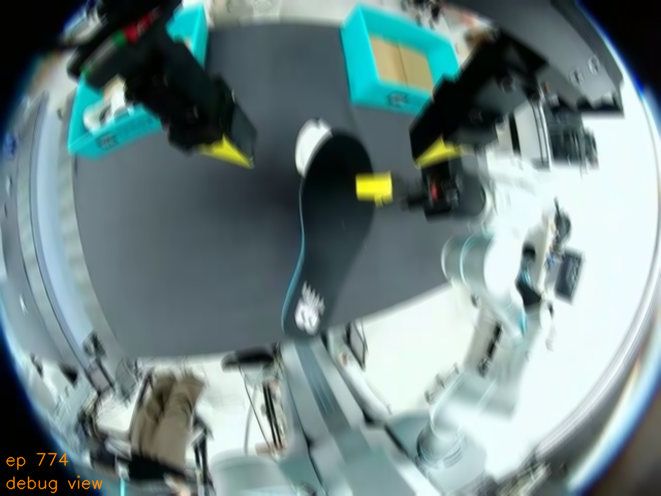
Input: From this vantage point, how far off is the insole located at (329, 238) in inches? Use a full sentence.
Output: The z-distance from the camera to the insole located at (329, 238) is 9 inches.
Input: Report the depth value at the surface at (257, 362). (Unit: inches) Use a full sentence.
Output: The surface at (257, 362) has a depth from the camera of 35 inches.
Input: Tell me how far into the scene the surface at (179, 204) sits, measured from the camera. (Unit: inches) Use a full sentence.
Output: The surface at (179, 204) sits 17 inches from the camera.
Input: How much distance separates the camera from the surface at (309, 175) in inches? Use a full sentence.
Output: The surface at (309, 175) sits 9 inches from the camera.
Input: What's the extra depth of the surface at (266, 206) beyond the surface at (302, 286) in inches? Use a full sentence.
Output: The range offset of the surface at (266, 206) beyond the surface at (302, 286) is 10 inches.
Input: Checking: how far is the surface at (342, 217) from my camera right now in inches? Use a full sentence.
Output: From where the picture was taken, the surface at (342, 217) is about 10 inches away.
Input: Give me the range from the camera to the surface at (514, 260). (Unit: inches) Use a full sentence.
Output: The surface at (514, 260) is at a depth of 11 inches.
